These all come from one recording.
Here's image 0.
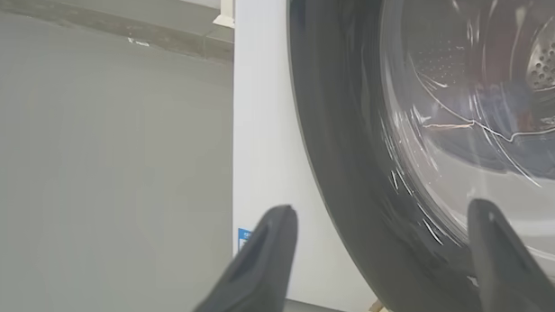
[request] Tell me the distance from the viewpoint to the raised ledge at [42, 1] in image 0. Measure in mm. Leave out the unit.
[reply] 1275
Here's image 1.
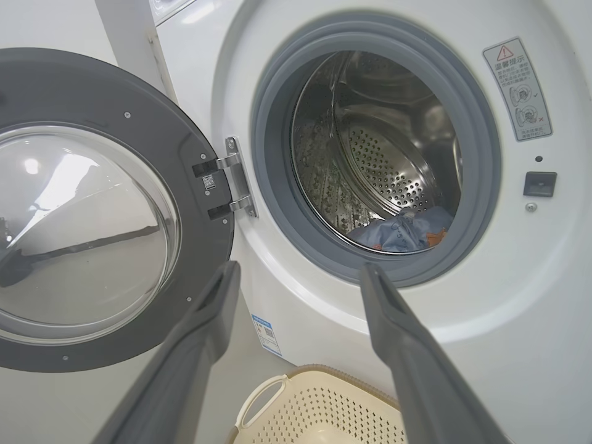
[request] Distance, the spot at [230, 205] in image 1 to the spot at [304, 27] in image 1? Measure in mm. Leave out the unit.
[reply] 275
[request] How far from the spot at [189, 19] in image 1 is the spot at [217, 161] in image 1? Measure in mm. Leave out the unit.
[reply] 193
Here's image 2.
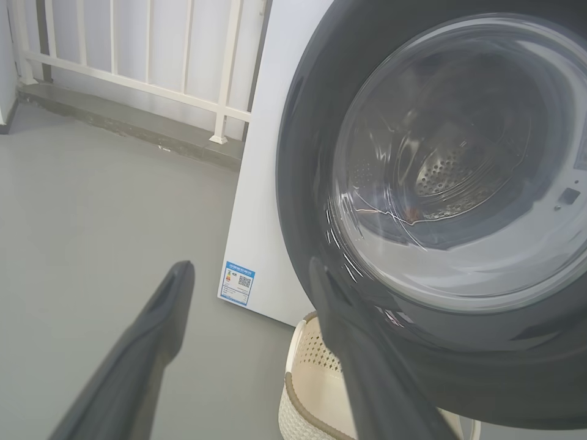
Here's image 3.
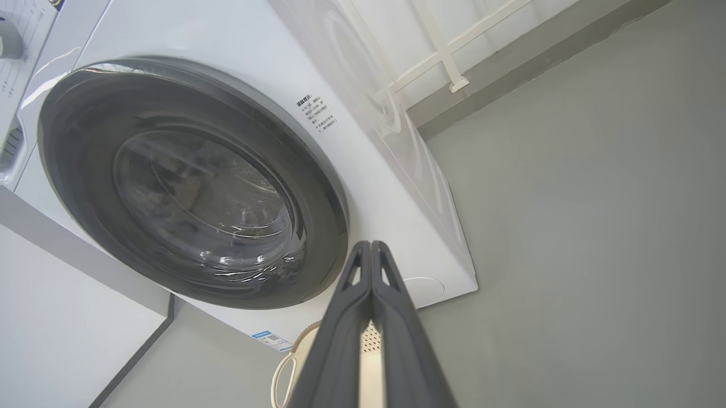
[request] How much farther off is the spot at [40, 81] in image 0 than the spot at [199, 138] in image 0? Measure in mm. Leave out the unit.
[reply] 144
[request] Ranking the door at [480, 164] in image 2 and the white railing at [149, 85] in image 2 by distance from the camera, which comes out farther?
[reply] white railing
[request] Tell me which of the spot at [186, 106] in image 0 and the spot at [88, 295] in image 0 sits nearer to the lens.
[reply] spot at [88, 295] in image 0
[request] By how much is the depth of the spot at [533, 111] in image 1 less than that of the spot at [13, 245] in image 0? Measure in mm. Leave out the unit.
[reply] 480
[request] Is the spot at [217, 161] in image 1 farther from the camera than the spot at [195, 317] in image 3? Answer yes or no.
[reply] no
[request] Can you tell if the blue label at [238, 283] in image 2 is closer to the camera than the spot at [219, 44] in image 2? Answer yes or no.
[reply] yes
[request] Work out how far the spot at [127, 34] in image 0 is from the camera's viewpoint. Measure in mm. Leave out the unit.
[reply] 1278
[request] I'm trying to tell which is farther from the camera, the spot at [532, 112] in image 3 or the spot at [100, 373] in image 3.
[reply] spot at [100, 373] in image 3
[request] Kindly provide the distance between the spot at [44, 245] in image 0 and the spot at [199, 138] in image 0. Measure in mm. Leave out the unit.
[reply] 329
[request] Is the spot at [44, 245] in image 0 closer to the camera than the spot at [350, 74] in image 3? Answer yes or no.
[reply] no
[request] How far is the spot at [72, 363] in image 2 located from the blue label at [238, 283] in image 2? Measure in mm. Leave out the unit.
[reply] 325
